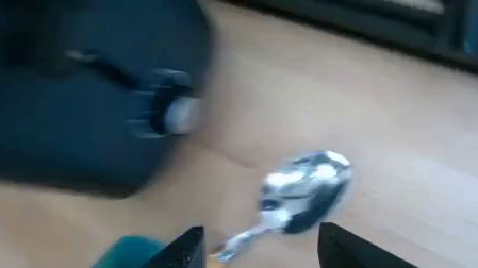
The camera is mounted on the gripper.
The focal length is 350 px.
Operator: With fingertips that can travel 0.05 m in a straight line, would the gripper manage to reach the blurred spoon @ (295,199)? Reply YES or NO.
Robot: NO
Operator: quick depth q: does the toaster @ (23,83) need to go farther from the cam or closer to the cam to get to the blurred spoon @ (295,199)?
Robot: farther
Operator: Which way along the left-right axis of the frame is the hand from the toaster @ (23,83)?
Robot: right
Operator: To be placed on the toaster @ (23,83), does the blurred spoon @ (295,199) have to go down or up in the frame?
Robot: up
